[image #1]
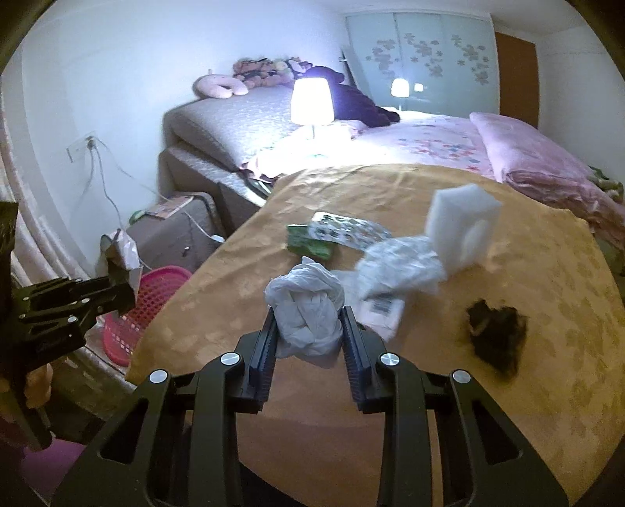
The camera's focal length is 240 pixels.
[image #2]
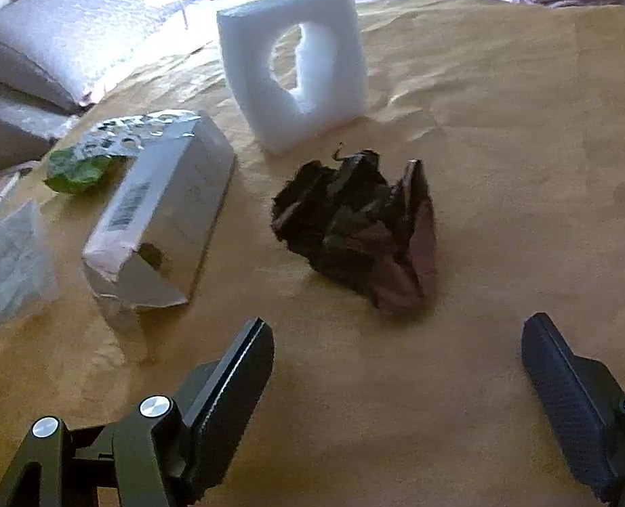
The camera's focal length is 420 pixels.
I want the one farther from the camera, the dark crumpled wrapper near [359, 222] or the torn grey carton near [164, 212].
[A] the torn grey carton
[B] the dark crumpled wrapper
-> A
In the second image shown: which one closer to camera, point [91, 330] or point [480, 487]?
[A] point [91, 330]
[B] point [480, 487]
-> B
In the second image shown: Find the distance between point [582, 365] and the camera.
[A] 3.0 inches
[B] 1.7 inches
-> A
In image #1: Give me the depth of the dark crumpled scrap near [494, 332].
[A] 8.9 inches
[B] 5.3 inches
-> B
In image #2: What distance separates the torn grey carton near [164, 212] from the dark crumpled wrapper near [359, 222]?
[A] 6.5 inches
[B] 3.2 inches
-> B
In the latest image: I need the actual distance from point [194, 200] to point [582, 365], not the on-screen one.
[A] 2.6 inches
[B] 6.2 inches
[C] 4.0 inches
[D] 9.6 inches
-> B
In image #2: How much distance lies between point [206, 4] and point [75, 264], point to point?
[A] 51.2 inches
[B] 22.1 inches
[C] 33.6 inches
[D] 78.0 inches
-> A
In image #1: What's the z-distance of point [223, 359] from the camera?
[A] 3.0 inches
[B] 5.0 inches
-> A
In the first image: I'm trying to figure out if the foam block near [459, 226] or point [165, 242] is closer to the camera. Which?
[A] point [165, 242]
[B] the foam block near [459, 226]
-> B
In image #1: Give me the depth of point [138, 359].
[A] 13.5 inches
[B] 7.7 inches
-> B
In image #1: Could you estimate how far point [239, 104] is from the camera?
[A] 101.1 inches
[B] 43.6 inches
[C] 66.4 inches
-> B
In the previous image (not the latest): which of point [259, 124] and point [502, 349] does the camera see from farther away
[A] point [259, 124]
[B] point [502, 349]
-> A
